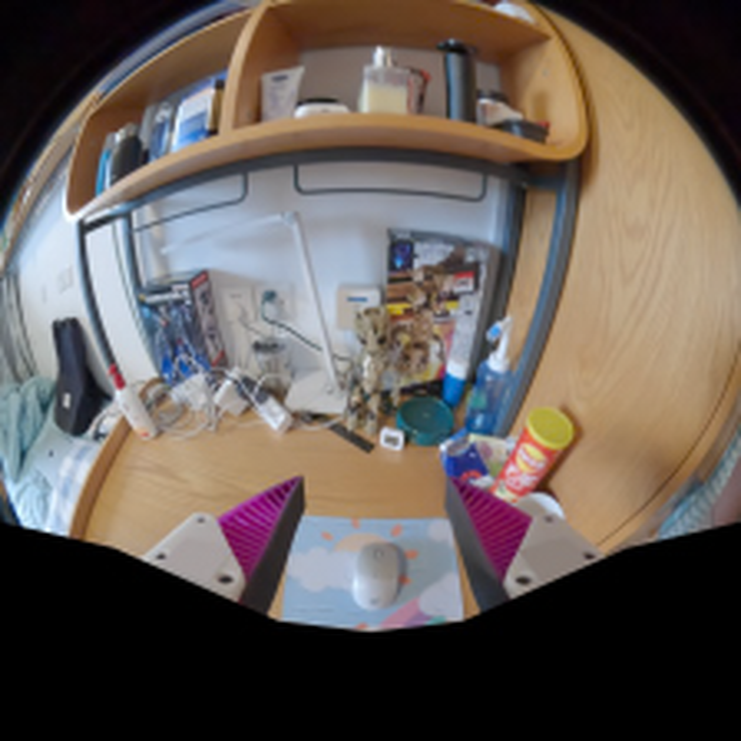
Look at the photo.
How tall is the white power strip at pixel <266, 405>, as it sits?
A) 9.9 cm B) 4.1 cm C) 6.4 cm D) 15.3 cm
A
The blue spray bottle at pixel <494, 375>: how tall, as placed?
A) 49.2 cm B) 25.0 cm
B
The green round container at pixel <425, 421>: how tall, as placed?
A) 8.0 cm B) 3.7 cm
B
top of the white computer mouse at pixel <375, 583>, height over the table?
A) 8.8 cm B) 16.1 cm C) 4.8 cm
C
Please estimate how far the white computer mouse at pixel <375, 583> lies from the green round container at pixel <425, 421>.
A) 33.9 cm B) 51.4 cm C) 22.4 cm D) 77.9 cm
A
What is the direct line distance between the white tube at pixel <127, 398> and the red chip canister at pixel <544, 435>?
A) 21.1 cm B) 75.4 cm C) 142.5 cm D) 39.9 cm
B
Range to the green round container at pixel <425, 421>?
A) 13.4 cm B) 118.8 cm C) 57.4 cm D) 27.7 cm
C
